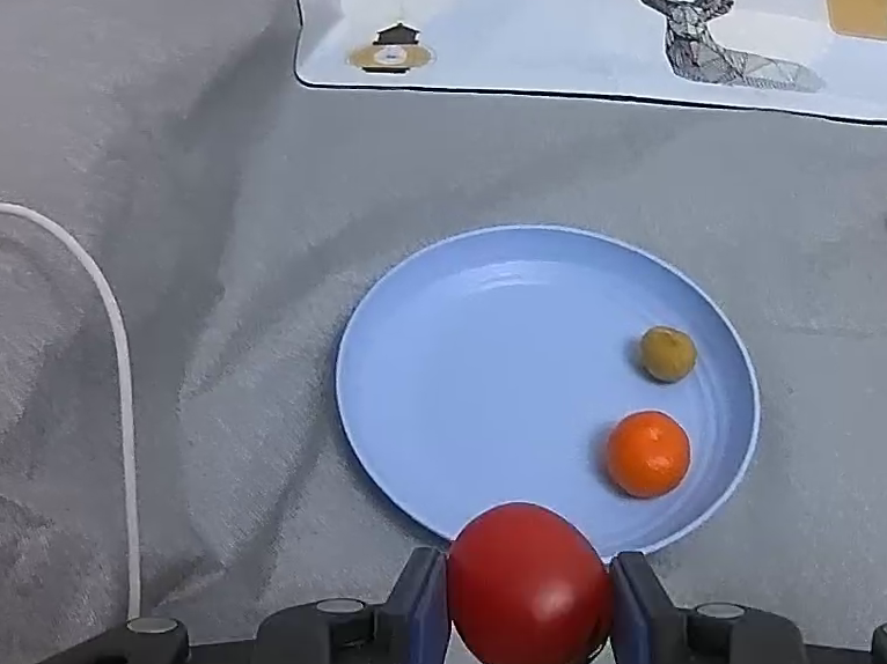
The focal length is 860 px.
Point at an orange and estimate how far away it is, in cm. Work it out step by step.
Location: (645, 454)
Edges: (647, 411), (647, 498)
Apparent size = 498 − 411 = 87 px
Physical size ≈ 3.8 cm
Distance from the camera = focal length × physical size ÷ apparent size = 860 × 3.8 ÷ 87 = 37.6 cm
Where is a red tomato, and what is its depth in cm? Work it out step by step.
Location: (529, 589)
Edges: (462, 638), (593, 548)
Apparent size = √((593 − 462)² + (638 − 548)²) = 159 px
Physical size ≈ 2.6 cm
Distance from the camera = focal length × physical size ÷ apparent size = 860 × 2.6 ÷ 159 = 14.1 cm
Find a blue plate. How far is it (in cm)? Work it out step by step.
Location: (490, 369)
Edges: (337, 364), (759, 412)
Apparent size = √((759 − 337)² + (412 − 364)²) = 425 px
Physical size ≈ 19.7 cm
Distance from the camera = focal length × physical size ÷ apparent size = 860 × 19.7 ÷ 425 = 39.9 cm
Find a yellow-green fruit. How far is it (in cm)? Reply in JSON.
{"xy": [671, 354], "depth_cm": 41.1}
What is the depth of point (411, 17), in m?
0.63
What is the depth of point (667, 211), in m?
0.51
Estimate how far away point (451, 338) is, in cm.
42.1
